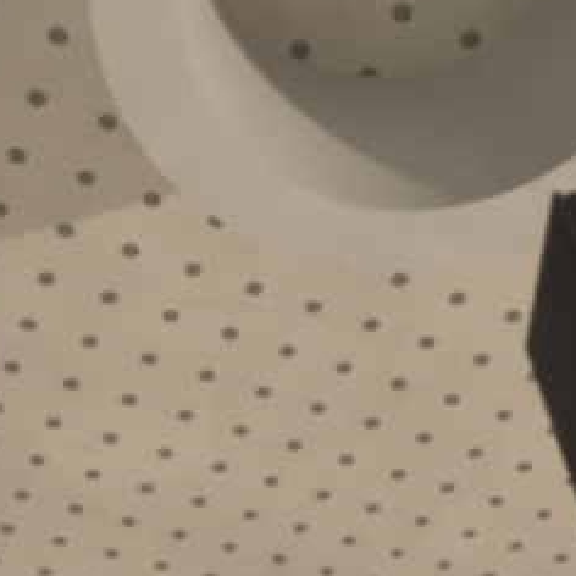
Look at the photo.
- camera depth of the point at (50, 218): 23.2 cm.
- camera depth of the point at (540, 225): 17.8 cm.
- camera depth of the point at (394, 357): 26.4 cm.
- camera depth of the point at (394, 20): 20.3 cm.
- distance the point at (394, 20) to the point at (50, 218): 9.1 cm.
